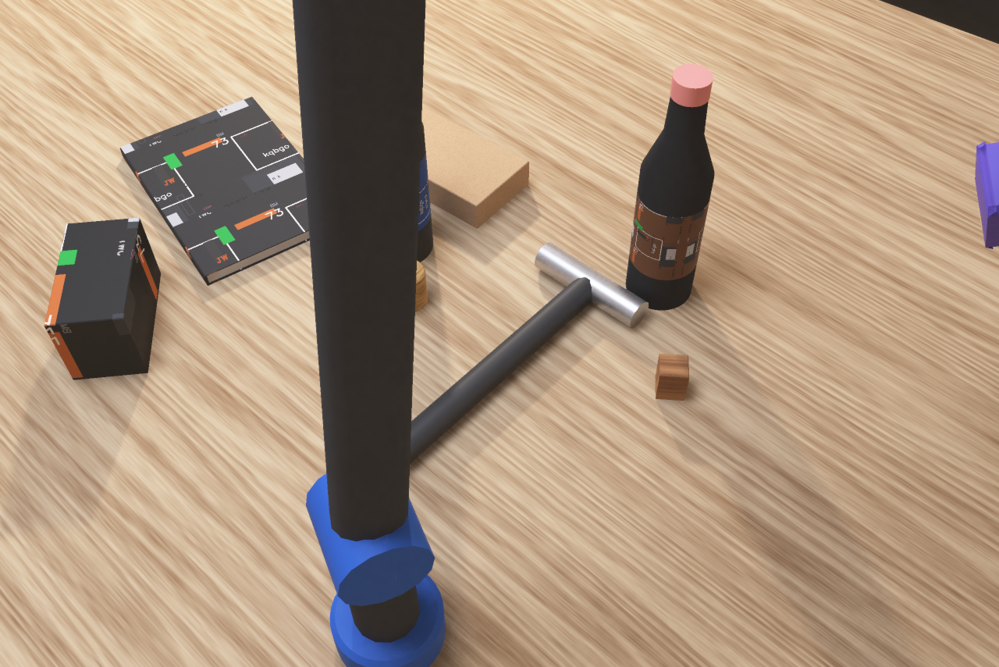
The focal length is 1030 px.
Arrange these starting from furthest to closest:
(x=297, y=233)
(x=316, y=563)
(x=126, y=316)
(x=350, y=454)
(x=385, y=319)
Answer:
(x=297, y=233)
(x=126, y=316)
(x=316, y=563)
(x=350, y=454)
(x=385, y=319)

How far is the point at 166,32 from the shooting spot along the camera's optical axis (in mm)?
1201

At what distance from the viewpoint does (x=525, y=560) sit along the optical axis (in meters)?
0.765

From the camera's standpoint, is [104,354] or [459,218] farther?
[459,218]

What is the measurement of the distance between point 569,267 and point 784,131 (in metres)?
0.322

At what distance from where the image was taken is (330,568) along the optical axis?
23.49 inches

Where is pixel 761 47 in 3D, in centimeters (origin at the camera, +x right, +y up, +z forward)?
(29.9, 32.7, 117.3)

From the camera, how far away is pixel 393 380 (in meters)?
0.484

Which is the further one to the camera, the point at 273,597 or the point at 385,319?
the point at 273,597

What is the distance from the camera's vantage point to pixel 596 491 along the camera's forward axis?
802 millimetres

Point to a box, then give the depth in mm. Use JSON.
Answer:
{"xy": [469, 171], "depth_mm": 996}

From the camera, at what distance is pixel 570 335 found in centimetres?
90.3

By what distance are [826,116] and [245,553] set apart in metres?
0.742

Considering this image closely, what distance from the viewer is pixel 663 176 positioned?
0.811m

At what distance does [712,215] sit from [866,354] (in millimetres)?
206

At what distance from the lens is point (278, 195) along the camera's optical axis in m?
1.002

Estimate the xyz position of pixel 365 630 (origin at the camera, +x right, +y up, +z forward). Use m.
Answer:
(-0.089, -0.197, 0.682)

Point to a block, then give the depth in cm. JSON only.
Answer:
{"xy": [672, 376], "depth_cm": 83.3}

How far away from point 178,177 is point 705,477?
0.590 metres
